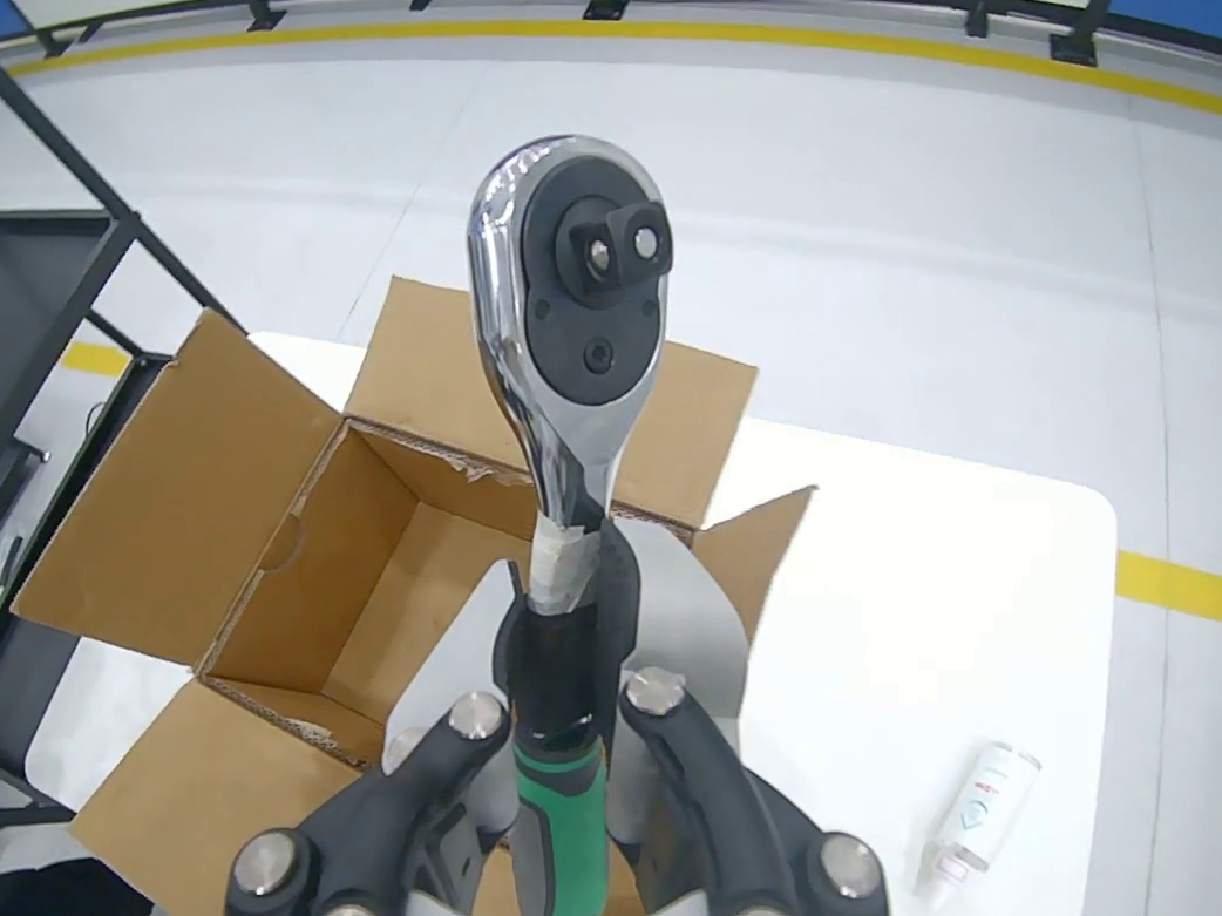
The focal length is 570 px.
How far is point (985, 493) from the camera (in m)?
0.516
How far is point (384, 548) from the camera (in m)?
0.547
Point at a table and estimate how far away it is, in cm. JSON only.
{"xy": [963, 601], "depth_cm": 48.8}
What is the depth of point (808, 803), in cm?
45.6
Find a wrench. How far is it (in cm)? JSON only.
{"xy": [565, 306], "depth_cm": 9.7}
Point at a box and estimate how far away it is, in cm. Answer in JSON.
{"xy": [319, 553], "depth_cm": 46.8}
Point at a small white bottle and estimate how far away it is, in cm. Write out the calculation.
Pixel: (976, 815)
Edge pixels: (929, 906), (1018, 749)
Apparent span = sqrt((1018 - 929)^2 + (906 - 749)^2) = 180 px
Actual span: about 13.7 cm
Distance from the camera = focal length * actual span / apparent span = 570 * 13.7 / 180 = 43.4 cm
